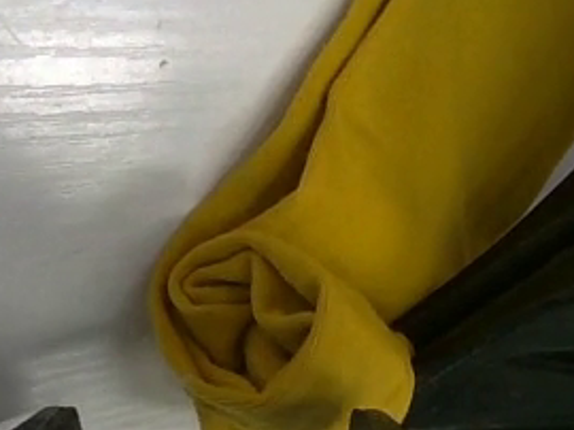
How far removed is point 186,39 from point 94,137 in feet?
0.073

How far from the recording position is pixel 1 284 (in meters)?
0.137

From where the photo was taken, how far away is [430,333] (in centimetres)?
18.2

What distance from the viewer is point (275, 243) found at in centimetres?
15.2

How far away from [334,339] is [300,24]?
0.057m

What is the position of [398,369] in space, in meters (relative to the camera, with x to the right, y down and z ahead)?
(0.023, 0.032, 0.169)

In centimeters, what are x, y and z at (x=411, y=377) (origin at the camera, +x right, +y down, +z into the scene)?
(2.6, 3.4, 17.3)

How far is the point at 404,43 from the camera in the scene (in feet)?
0.551

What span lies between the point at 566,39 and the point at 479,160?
3.3 centimetres

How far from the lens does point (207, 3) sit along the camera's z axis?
0.143 metres

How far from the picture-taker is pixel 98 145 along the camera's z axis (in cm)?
14.0

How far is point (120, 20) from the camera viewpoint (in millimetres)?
134

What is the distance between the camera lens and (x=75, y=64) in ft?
0.432

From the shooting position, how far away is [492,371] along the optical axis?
17.8 centimetres

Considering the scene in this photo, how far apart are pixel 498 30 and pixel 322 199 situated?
2.14 inches

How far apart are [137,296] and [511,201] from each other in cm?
9.5

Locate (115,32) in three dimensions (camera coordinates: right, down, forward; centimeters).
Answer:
(-2.7, -2.8, 13.4)
